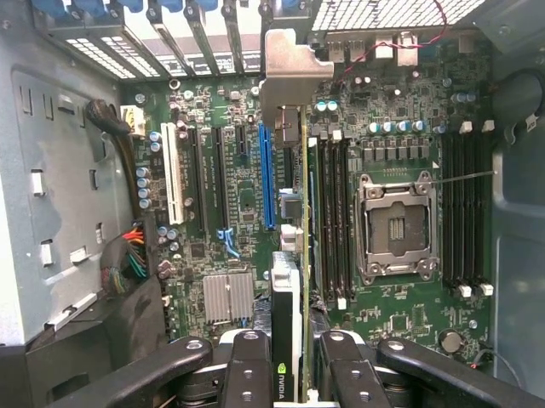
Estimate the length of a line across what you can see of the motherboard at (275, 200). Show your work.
Actual size ~ 31.5 cm
Edges: (140, 202), (488, 199)
Size in the image = sqrt((488 - 140)**2 + (202 - 199)**2) = 348 px
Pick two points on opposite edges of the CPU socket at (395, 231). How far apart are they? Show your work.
Actual size ~ 8.3 cm
Edges: (393, 184), (398, 273)
Size in the image = sqrt((398 - 393)**2 + (273 - 184)**2) = 89 px
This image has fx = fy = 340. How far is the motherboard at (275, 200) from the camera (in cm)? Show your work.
Distance from the camera = focal length * actual size / size in the image = 340 * 31.5 / 348 = 30.8 cm
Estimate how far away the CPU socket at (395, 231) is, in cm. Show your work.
Distance from the camera = focal length * actual size / size in the image = 340 * 8.3 / 89 = 31.7 cm
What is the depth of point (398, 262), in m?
0.308
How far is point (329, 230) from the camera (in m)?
0.303
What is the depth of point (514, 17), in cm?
21.9
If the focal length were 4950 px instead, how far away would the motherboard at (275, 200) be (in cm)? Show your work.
Distance from the camera = focal length * actual size / size in the image = 4950 * 31.5 / 348 = 448.1 cm
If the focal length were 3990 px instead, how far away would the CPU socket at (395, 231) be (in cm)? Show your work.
Distance from the camera = focal length * actual size / size in the image = 3990 * 8.3 / 89 = 372.1 cm
